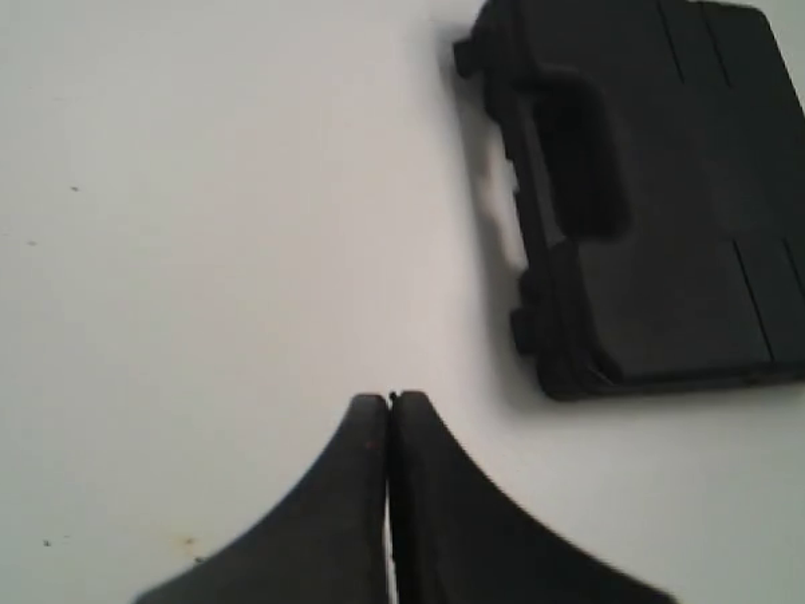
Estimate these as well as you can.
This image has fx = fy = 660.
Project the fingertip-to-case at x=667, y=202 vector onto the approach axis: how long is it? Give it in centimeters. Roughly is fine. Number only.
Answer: 26
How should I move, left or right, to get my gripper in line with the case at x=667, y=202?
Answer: right
